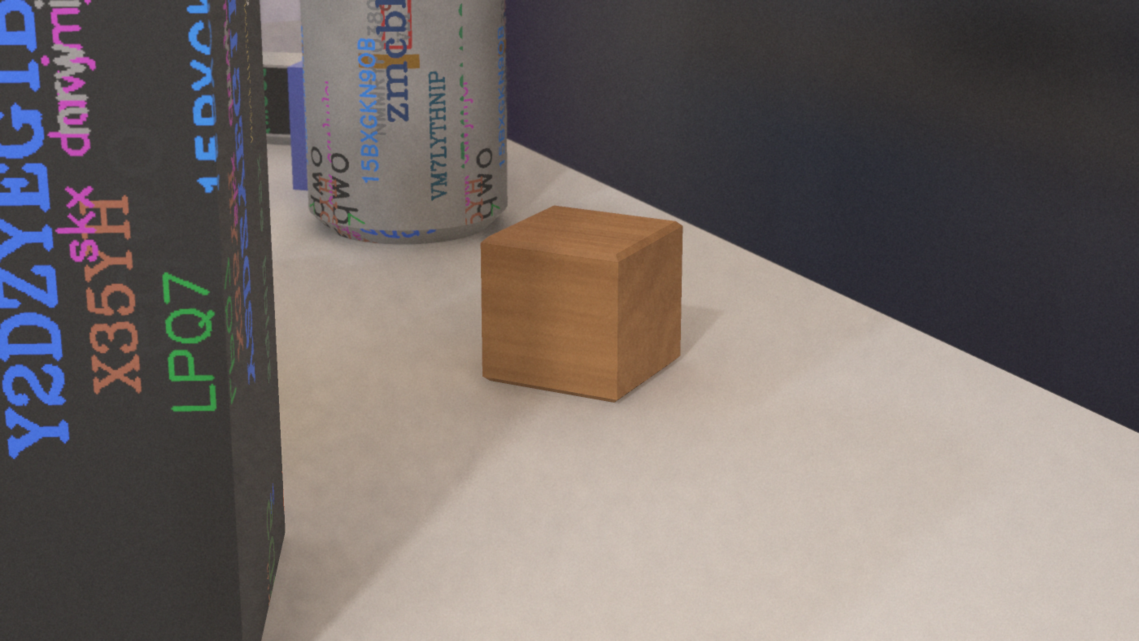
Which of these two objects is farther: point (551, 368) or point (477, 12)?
point (477, 12)

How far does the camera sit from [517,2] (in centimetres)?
100.1

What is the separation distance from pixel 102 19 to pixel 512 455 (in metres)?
0.172

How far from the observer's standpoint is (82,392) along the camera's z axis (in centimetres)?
30.3

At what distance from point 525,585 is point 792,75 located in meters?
0.445

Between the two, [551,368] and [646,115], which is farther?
[646,115]

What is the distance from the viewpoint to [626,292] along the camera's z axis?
456mm

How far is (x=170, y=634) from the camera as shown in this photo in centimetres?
31.6

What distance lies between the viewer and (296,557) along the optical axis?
0.379 meters

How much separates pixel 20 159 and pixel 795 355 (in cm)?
25.0

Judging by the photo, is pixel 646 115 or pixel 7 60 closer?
pixel 7 60

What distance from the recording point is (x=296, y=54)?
717mm

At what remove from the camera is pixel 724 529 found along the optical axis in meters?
0.392

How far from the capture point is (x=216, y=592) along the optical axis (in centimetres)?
31.4

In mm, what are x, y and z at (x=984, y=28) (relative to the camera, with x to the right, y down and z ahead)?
(142, -100, 663)

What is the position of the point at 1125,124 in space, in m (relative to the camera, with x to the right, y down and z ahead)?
(0.174, -0.061, 0.607)

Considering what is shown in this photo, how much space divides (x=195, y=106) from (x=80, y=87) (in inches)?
0.67
